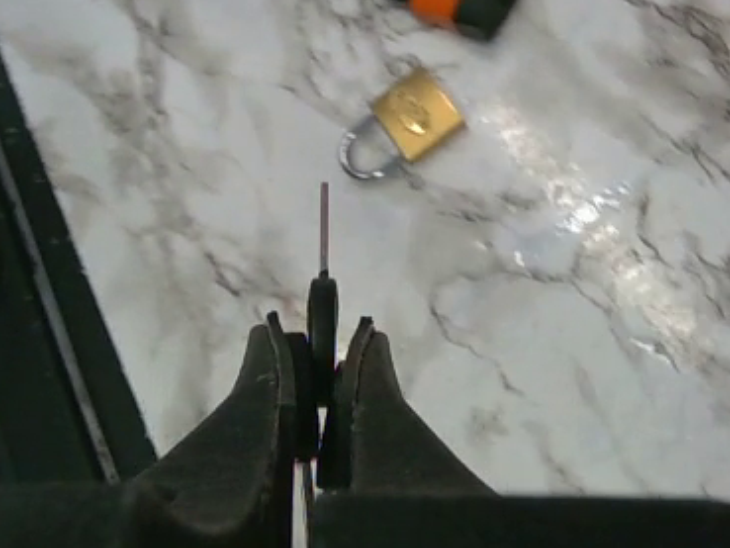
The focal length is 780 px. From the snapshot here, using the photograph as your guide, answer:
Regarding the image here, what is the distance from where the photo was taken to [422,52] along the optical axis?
36.7 centimetres

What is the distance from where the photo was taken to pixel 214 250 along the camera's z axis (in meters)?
0.38

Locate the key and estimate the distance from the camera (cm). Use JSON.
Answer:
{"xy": [323, 305], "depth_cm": 14.9}

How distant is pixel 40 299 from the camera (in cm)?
42.4

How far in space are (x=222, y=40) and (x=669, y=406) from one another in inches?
11.34

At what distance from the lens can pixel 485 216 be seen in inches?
13.21

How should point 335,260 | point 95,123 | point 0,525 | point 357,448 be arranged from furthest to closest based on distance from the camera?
point 95,123, point 335,260, point 357,448, point 0,525

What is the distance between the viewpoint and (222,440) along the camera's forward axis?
9.3 cm

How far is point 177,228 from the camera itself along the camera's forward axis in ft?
1.30

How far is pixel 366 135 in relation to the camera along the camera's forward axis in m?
0.37

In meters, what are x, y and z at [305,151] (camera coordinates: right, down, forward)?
(-0.029, -0.060, 0.378)

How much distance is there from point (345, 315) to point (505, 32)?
0.489ft

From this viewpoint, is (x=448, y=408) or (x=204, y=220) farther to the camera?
(x=204, y=220)

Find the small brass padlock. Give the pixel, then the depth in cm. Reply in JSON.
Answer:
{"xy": [410, 119], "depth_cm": 34.7}

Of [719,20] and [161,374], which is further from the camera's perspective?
[161,374]

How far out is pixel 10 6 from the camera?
0.49m

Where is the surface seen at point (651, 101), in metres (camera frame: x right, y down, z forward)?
(0.119, -0.072, 0.320)

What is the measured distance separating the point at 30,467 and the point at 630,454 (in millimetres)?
288

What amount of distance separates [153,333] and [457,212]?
0.532 feet
